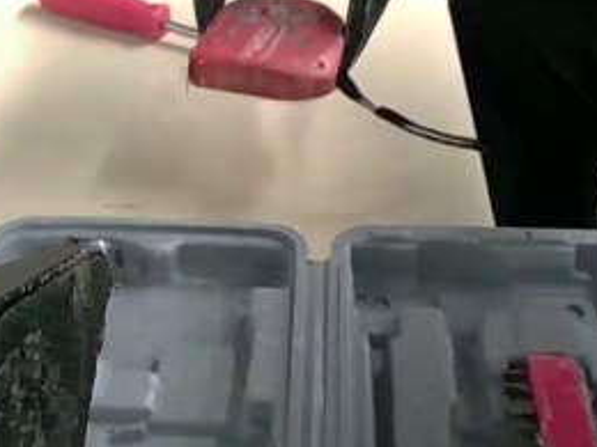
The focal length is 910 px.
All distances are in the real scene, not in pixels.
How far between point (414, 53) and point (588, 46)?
1.504 ft

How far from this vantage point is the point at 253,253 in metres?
0.331

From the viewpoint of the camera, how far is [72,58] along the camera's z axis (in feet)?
1.567

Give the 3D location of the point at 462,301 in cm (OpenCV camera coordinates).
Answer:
(5.7, 2.7, 31.3)

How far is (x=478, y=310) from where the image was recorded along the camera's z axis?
1.013ft

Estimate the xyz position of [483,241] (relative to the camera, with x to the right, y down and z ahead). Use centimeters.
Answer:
(6.9, 0.6, 33.3)

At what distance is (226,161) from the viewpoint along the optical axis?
0.400 meters

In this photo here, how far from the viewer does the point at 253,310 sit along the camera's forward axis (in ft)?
1.013

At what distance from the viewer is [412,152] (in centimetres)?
40.1

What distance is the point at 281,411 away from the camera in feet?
0.892

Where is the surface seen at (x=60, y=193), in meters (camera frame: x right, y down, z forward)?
(-0.098, -0.013, 0.384)

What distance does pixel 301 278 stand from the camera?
31.7 cm

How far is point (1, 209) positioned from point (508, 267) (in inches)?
8.03

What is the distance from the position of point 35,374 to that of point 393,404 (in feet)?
0.683

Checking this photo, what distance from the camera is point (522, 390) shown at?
11.03 inches
